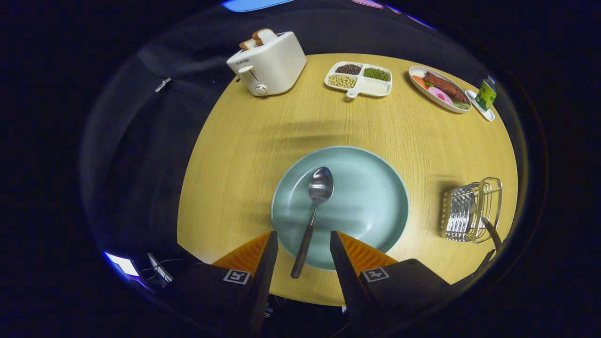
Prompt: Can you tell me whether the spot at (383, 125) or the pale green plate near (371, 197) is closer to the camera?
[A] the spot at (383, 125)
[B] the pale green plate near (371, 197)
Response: B

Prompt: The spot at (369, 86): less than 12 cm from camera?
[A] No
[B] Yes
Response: A

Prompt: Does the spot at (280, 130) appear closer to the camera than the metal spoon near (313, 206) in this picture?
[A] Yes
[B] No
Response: B

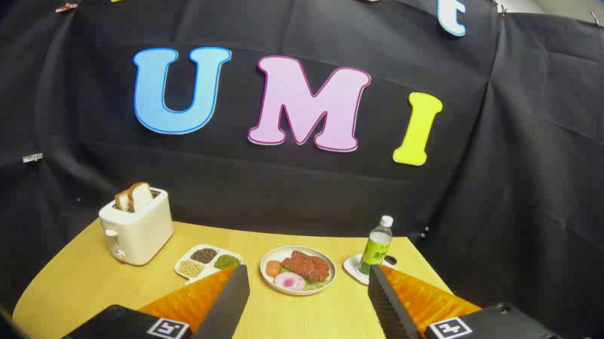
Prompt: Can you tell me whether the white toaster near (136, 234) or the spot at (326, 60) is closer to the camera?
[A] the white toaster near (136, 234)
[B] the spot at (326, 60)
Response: A

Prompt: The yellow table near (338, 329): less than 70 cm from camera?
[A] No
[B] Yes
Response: B

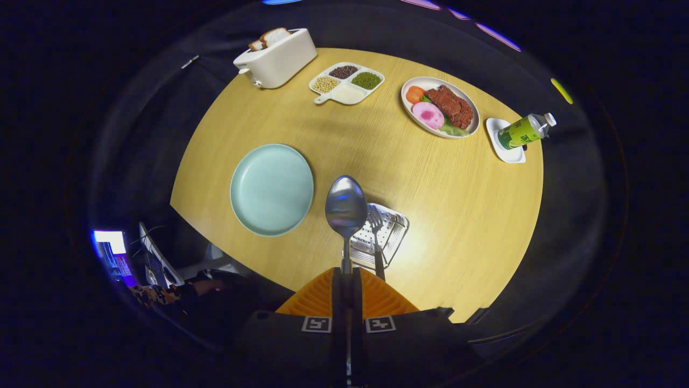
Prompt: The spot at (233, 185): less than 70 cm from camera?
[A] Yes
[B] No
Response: A

